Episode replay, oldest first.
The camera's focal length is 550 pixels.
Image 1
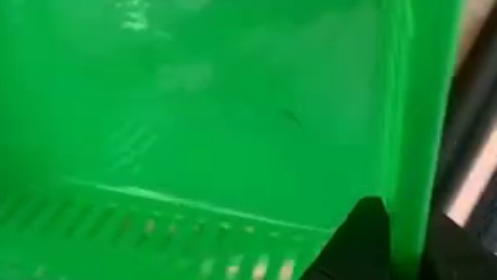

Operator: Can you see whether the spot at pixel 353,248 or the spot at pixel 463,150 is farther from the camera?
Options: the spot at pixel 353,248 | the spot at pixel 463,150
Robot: the spot at pixel 463,150
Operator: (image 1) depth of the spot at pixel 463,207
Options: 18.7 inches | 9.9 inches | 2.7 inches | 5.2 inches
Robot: 9.9 inches
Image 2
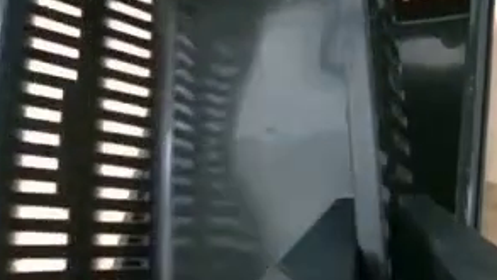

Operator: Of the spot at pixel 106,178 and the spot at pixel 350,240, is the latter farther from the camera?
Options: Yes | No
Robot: No
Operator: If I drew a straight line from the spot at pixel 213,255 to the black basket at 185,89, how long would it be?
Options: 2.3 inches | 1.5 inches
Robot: 2.3 inches
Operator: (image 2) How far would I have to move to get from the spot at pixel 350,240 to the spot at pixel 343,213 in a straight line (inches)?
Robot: 0.5 inches.
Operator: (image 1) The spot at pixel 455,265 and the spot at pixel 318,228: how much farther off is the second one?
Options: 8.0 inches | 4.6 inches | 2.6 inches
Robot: 4.6 inches
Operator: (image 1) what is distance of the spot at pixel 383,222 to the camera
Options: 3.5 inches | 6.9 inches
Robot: 3.5 inches
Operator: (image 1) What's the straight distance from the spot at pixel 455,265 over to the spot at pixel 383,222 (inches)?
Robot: 0.7 inches.
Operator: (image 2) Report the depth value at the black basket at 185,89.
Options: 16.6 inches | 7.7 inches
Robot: 7.7 inches
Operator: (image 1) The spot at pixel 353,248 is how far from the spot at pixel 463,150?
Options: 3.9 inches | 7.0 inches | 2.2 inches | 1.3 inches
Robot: 7.0 inches
